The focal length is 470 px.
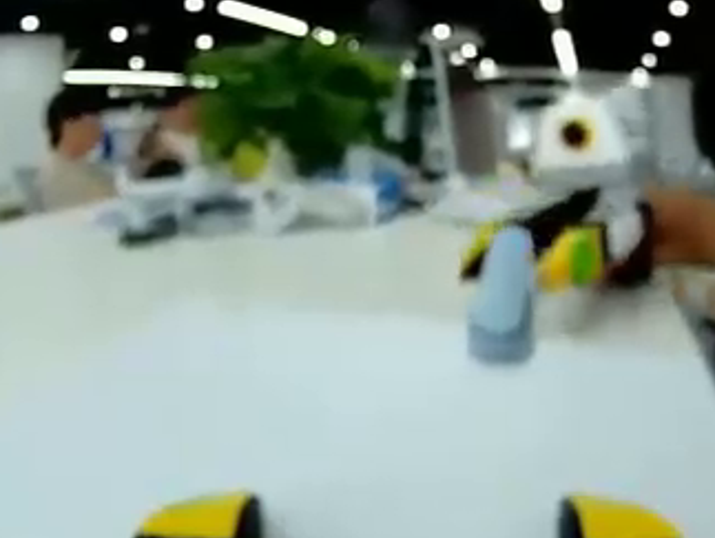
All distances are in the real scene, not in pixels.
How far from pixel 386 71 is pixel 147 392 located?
561mm

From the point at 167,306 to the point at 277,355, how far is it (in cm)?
12.3

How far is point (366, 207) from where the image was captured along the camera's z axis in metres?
0.588

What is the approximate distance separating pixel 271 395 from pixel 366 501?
77 mm

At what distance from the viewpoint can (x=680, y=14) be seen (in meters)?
3.642

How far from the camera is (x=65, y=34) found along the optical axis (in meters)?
4.398

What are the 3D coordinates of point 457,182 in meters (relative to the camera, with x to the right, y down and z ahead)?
(0.134, -0.119, 0.629)

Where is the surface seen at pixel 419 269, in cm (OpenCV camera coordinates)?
(5.1, 0.0, 38.8)

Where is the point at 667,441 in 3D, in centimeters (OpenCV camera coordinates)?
(11.2, 6.4, 13.7)

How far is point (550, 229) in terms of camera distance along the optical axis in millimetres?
304

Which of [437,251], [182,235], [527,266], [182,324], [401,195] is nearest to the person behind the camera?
[527,266]

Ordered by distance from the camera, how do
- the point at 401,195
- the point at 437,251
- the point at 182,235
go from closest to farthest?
the point at 437,251
the point at 182,235
the point at 401,195

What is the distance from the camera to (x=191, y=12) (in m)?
4.643

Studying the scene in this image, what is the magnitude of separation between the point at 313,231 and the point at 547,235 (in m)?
0.317

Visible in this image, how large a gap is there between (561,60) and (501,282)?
5379 millimetres

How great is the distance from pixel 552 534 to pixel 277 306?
9.04 inches

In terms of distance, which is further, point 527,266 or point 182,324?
point 182,324

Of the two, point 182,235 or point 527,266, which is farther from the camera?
point 182,235

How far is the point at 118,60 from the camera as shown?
189.44 inches

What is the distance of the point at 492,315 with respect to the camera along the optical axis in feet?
0.642

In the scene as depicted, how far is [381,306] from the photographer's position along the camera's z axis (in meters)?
0.299

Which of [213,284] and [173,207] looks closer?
[213,284]

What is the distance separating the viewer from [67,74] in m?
4.473
